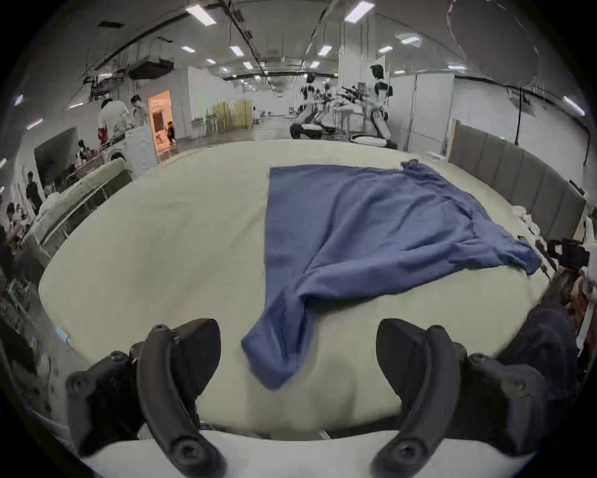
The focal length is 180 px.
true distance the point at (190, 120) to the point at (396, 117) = 656 cm
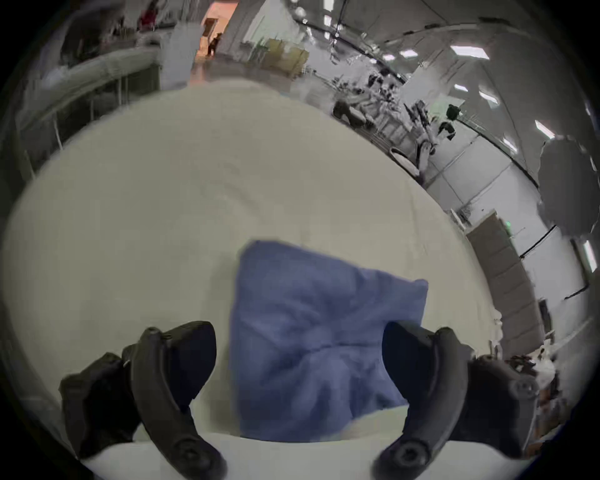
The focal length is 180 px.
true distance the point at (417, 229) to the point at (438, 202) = 316 cm
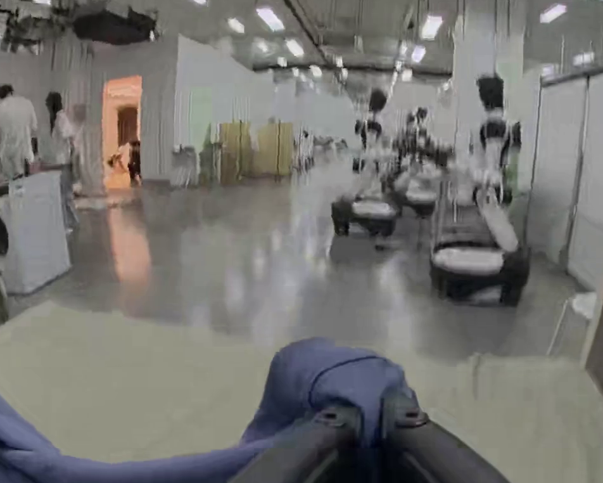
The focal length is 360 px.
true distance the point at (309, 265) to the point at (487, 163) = 171 cm
